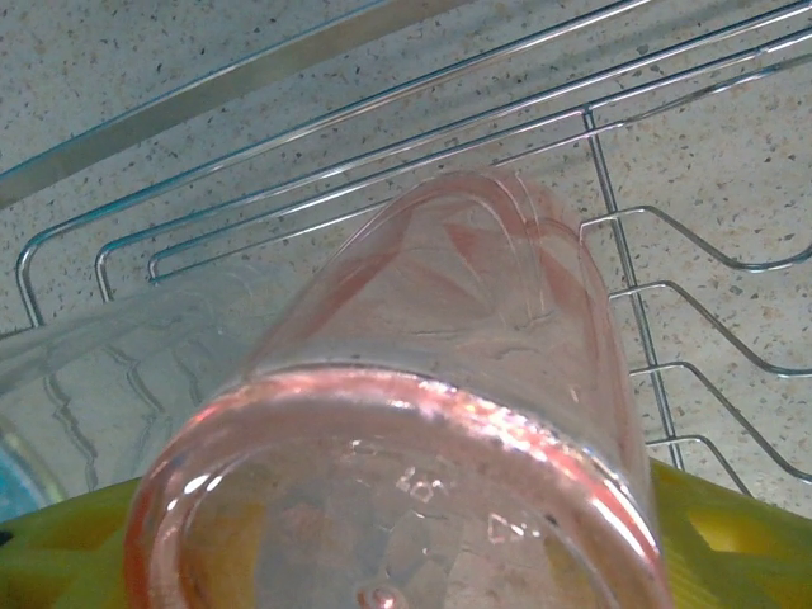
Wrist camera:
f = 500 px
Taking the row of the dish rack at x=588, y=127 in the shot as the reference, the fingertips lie below it.
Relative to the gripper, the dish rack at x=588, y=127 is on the right.
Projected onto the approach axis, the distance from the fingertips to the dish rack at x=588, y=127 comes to 14.8 centimeters.
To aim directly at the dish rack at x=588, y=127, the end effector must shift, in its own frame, up.
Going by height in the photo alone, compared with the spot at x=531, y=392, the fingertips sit lower.
